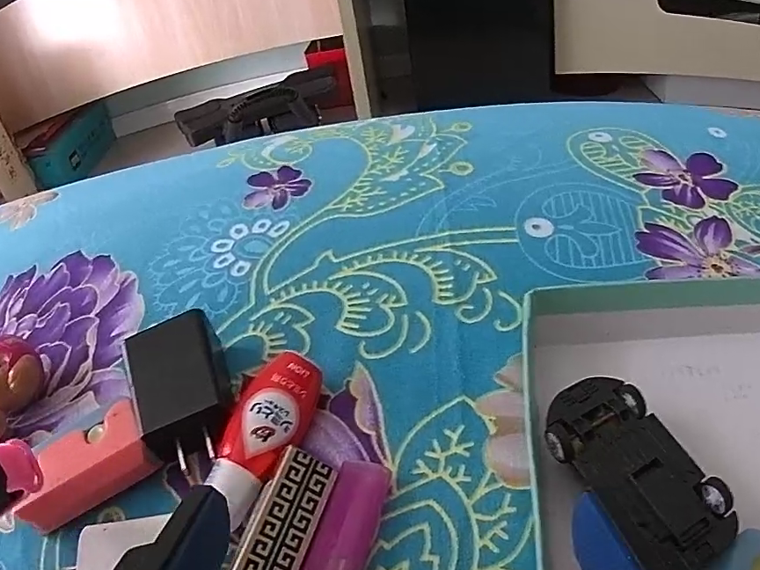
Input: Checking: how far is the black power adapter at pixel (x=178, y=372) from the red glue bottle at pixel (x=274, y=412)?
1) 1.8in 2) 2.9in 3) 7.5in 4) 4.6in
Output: 1)
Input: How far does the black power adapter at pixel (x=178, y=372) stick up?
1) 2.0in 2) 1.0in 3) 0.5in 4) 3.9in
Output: 2)
